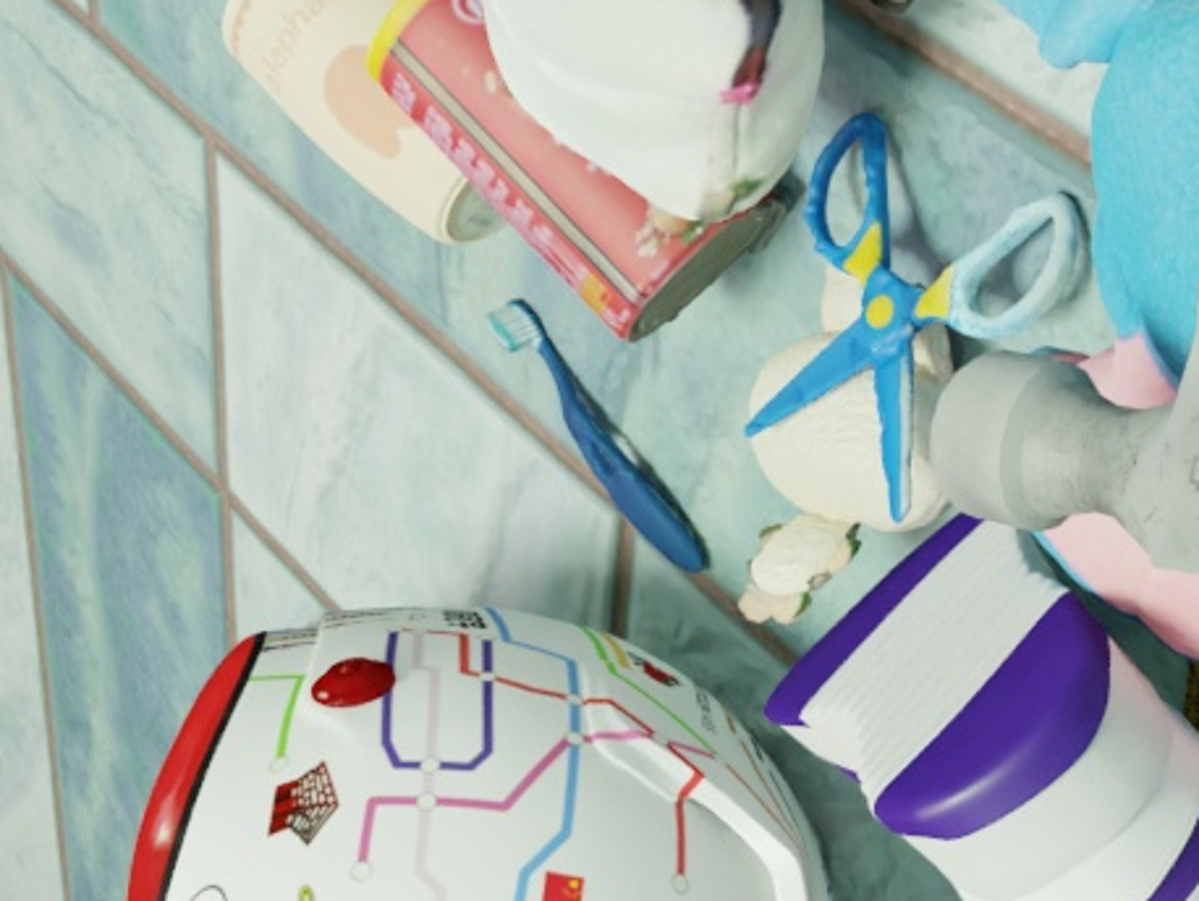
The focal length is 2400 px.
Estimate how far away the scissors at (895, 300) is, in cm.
67.7
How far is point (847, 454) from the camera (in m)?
0.690
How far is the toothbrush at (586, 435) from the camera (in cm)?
87.0
